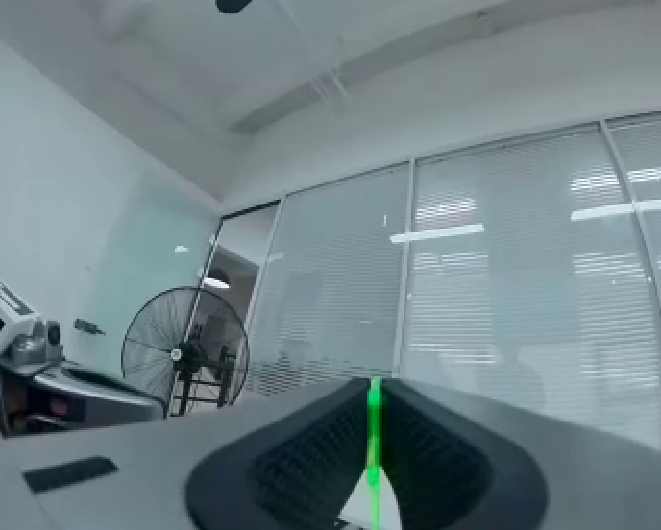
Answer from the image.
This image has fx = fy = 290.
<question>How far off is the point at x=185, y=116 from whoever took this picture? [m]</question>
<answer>2.49 m</answer>
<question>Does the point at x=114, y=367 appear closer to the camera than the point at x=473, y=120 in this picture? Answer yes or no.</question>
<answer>no</answer>
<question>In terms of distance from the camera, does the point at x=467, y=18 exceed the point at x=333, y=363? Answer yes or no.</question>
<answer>yes</answer>
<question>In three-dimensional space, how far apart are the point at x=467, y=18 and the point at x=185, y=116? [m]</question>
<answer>2.64 m</answer>
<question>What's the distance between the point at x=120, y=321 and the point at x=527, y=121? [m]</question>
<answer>2.98 m</answer>
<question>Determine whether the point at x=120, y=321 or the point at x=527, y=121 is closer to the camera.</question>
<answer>the point at x=527, y=121</answer>
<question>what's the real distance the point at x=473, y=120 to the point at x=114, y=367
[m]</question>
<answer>2.93 m</answer>
